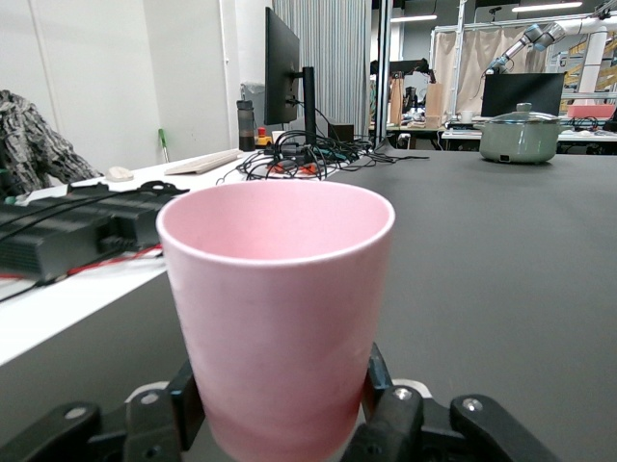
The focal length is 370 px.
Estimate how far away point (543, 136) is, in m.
1.205
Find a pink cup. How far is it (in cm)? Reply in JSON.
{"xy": [277, 264], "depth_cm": 7.7}
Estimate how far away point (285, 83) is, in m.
1.245
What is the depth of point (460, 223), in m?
0.644
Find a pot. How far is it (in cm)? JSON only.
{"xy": [522, 137], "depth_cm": 121.7}
